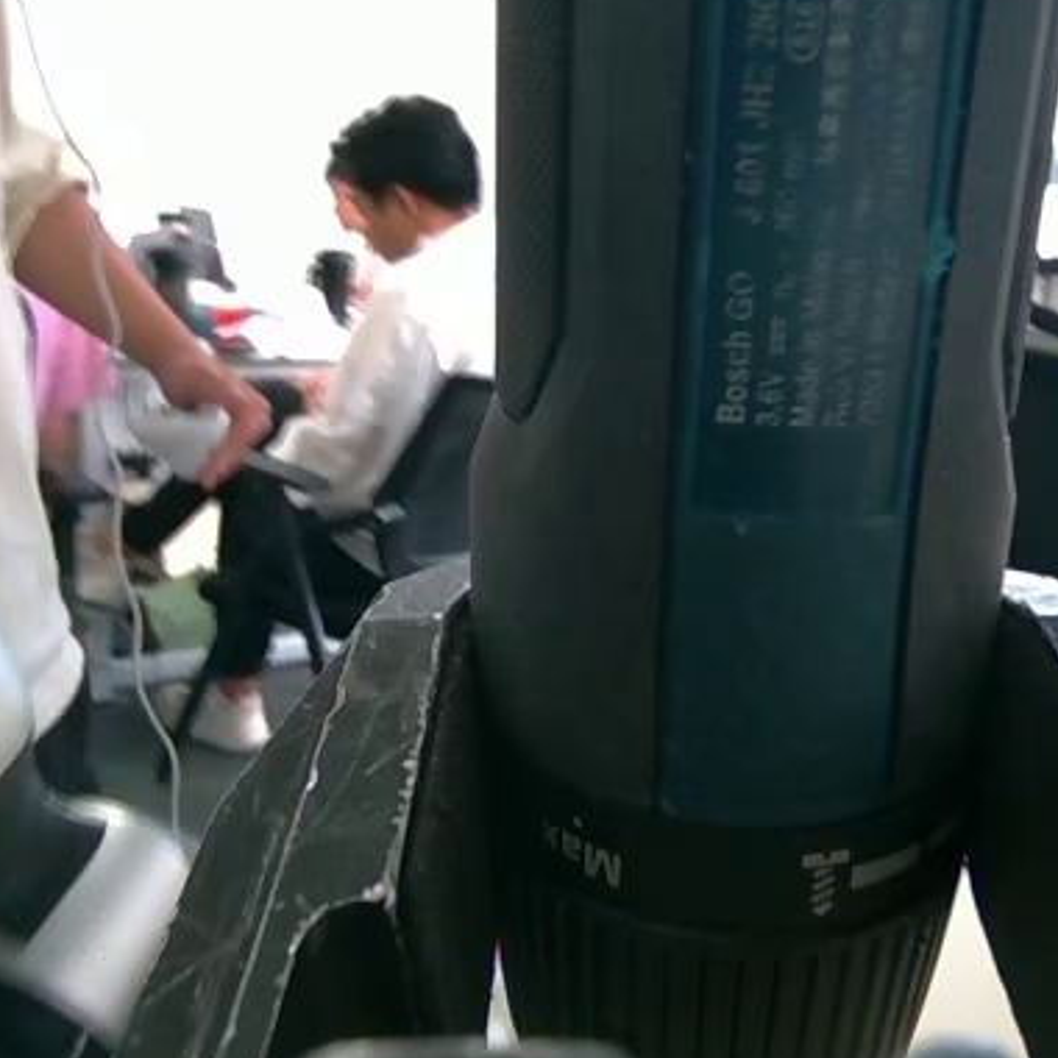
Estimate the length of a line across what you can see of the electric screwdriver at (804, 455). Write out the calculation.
Real size ≈ 3.4 cm
Edges: (481, 443), (1009, 464)
Apparent size = √((1009 - 481)² + (464 - 443)²) = 528 px
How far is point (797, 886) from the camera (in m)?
0.073
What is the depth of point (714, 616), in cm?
6.6
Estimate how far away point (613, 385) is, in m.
0.064
